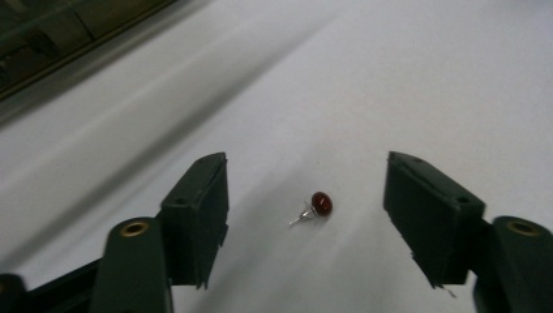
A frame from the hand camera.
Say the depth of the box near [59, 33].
0.149 m, roughly.
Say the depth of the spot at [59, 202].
0.129 m, roughly.
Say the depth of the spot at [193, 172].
0.086 m, roughly.
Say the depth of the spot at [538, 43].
0.188 m, roughly.
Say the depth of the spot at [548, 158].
0.151 m, roughly.
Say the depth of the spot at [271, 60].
0.171 m, roughly.
